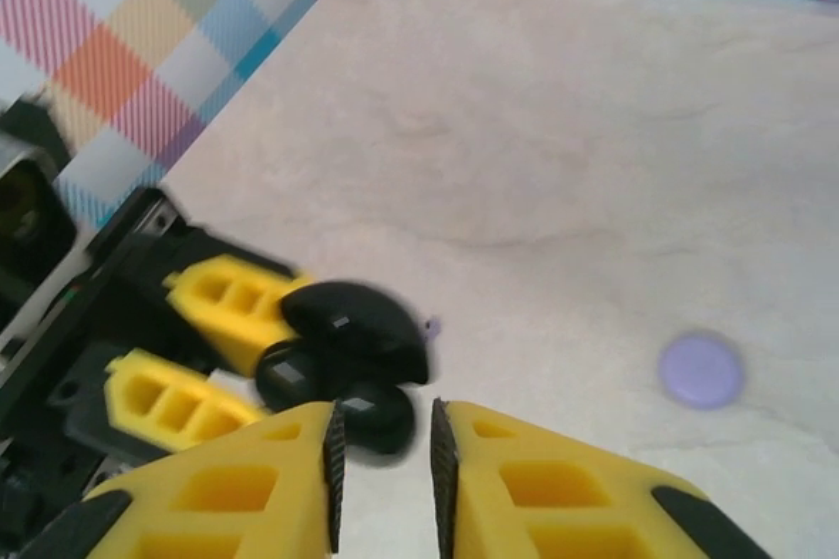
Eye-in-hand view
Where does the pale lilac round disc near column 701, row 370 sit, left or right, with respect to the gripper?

right

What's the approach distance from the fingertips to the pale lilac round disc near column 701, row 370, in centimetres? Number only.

23.1

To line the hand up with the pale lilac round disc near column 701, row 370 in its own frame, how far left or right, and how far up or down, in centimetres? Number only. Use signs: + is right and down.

[22.1, 19.0]

